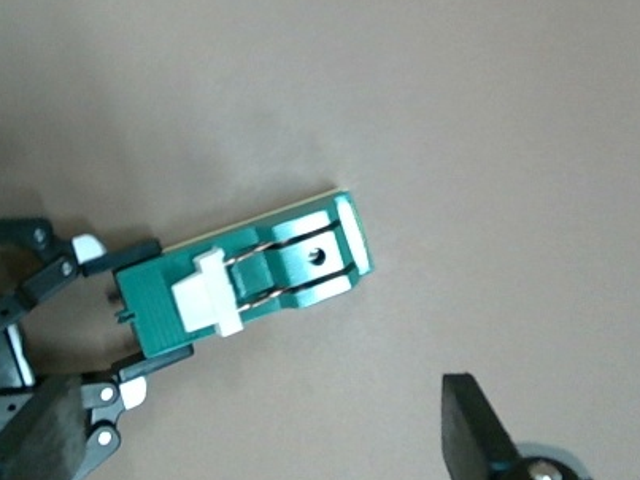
### Distance the end effector must still advance to draw level with the switch @ <243, 278>?
Roughly 13.1 centimeters.

### is it lined up with the switch @ <243, 278> within 4 centimeters or not
Return a boolean.
True

